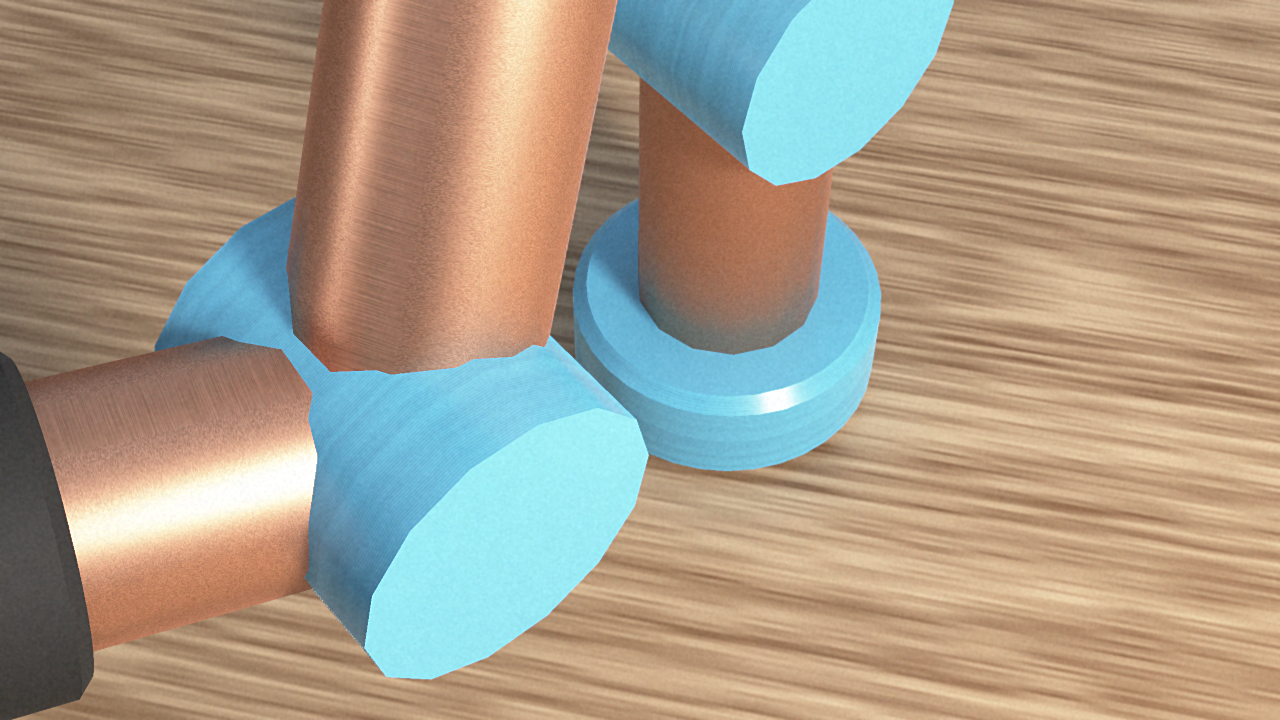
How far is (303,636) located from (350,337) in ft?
0.663

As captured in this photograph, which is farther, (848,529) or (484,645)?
(848,529)

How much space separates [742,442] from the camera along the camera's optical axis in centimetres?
56.7

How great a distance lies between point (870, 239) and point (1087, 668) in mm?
162

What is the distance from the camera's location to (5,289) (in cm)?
62.3

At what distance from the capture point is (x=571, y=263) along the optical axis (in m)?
0.630

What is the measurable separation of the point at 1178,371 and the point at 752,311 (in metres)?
0.144

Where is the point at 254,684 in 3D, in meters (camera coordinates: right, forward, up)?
(-0.104, 0.539, -0.088)

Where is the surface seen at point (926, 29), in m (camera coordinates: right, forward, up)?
(0.070, 0.485, 0.080)

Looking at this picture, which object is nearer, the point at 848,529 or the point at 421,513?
the point at 421,513

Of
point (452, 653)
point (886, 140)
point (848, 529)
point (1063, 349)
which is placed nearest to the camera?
point (452, 653)

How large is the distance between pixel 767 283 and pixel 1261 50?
249 millimetres

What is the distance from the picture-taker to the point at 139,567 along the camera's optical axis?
1.171ft

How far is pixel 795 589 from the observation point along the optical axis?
0.558 metres

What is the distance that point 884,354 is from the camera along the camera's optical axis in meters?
0.609

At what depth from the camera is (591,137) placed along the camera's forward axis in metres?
0.664

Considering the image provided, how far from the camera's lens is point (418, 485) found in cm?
35.7

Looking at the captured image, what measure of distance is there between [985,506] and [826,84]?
160 mm

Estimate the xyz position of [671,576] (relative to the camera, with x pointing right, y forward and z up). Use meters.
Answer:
(0.009, 0.561, -0.061)

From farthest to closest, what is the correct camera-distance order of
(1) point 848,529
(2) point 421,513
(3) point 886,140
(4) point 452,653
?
(3) point 886,140 → (1) point 848,529 → (4) point 452,653 → (2) point 421,513

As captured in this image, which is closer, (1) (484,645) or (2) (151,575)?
(2) (151,575)

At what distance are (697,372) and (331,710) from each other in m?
0.136

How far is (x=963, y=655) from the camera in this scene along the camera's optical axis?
546 mm
